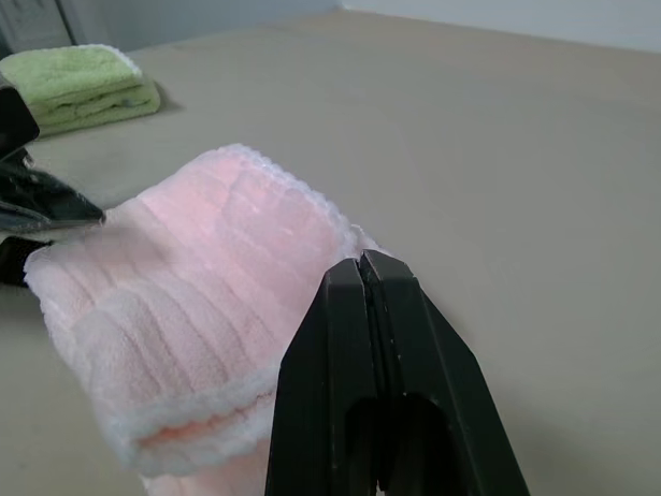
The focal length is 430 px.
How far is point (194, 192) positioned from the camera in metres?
0.194

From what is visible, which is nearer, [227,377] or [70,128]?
[227,377]

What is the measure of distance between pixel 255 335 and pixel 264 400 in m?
0.023

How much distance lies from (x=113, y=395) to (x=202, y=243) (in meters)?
0.079

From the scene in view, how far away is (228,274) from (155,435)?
0.211 ft

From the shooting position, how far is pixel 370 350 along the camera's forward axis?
2.54 inches

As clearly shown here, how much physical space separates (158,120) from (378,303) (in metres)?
0.436

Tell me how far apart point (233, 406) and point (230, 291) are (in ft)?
0.152

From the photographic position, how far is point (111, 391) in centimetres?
10.8

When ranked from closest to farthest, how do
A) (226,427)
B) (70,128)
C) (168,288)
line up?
(226,427) < (168,288) < (70,128)

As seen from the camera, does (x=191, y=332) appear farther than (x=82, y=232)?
No

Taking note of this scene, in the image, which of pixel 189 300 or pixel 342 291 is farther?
pixel 189 300

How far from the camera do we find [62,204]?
7.29 inches

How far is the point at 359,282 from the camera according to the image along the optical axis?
0.254 feet

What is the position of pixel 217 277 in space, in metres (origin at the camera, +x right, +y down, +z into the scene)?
(-0.042, 0.011, 0.157)

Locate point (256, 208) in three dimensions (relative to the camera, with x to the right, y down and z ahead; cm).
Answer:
(-2.9, -1.6, 16.8)

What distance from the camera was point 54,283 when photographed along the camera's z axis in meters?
0.162

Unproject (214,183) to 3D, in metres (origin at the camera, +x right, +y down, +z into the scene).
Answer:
(-0.052, -0.029, 0.189)

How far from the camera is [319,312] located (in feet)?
0.235

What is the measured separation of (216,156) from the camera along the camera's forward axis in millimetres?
204

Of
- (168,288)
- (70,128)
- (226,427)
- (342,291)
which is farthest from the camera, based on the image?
(70,128)

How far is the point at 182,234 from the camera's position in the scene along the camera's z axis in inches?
7.27

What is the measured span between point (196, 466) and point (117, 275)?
9.4 cm
